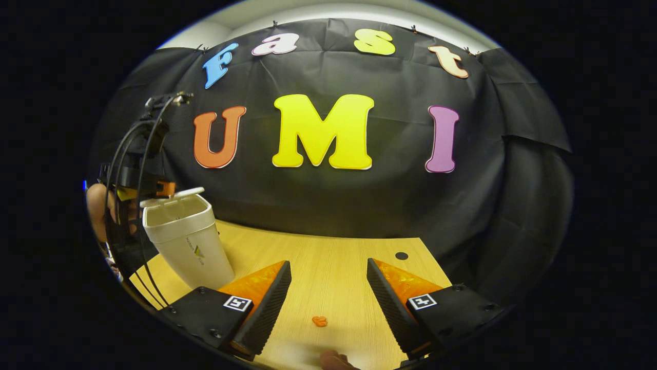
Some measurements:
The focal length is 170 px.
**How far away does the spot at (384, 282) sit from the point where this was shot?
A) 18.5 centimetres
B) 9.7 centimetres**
B

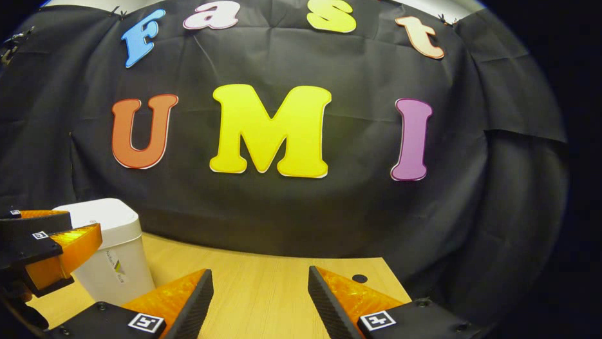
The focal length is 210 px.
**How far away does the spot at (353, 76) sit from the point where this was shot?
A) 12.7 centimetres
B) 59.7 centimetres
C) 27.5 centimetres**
B

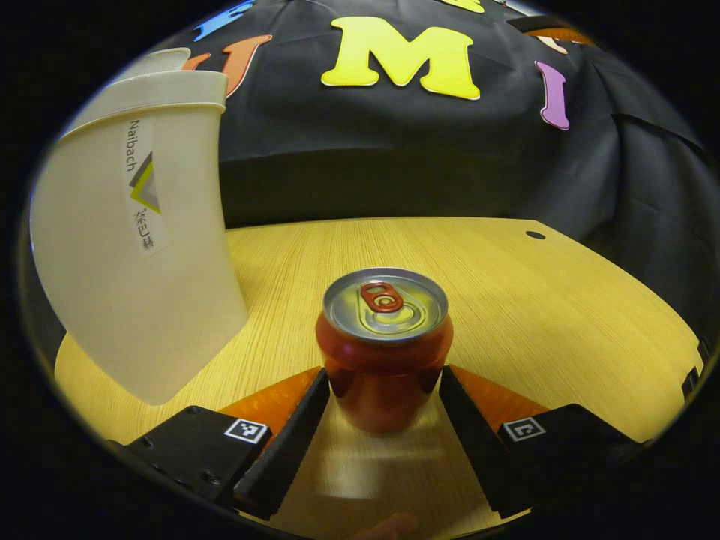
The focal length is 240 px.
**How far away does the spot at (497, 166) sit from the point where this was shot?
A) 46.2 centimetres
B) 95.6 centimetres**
A

